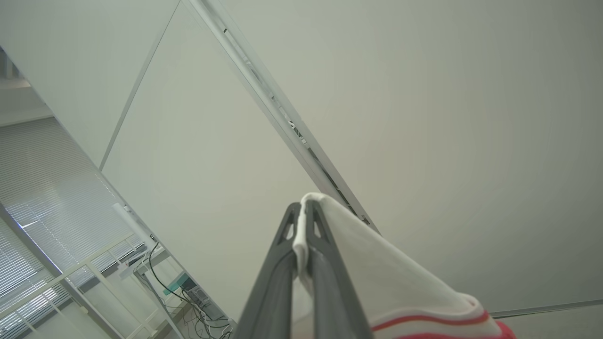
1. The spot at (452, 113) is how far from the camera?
The camera is 45.6 cm from the spot at (452, 113).
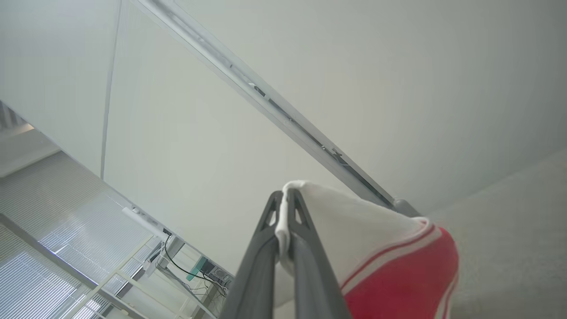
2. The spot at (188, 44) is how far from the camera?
The camera is 59.8 cm from the spot at (188, 44).
